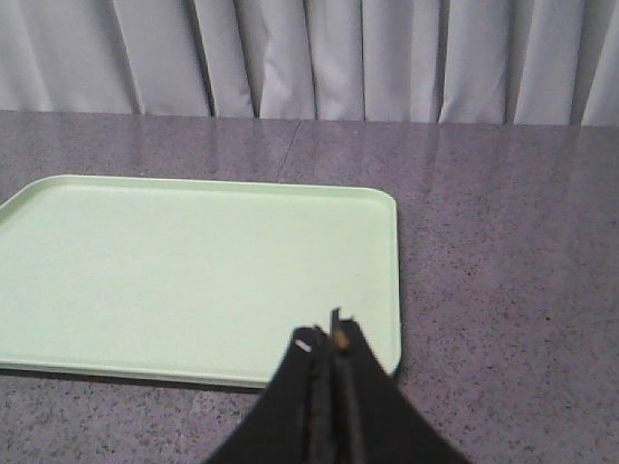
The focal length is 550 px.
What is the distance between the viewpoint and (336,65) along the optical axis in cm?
73.4

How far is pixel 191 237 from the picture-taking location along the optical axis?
0.49 meters

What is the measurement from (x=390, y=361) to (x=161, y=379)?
144 millimetres

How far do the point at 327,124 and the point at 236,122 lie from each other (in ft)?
0.41

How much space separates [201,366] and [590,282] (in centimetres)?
30.3

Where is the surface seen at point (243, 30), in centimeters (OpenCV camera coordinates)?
(-8.9, -27.0, 73.5)

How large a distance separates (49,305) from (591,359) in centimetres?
38.1

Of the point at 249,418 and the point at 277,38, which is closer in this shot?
the point at 249,418

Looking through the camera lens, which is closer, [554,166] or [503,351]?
[503,351]

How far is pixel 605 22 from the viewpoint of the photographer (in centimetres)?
66.2

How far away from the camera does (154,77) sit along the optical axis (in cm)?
76.9

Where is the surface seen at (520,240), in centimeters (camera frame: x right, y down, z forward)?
(18.6, 0.8, 48.7)

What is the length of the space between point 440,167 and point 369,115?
183 millimetres

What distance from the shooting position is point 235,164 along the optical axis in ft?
2.08

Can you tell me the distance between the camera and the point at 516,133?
711mm

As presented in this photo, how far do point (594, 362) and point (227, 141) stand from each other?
0.49 m

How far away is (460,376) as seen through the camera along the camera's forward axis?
0.35m

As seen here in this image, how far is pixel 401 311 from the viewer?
40.7 cm

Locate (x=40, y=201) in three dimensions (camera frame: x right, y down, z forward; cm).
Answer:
(-26.6, -3.0, 55.3)

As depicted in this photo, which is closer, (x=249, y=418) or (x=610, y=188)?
(x=249, y=418)

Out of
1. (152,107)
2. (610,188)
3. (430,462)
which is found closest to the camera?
(430,462)

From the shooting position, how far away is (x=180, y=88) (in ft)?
2.54

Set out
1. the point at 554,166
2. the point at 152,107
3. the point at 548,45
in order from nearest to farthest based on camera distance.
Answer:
the point at 554,166 → the point at 548,45 → the point at 152,107
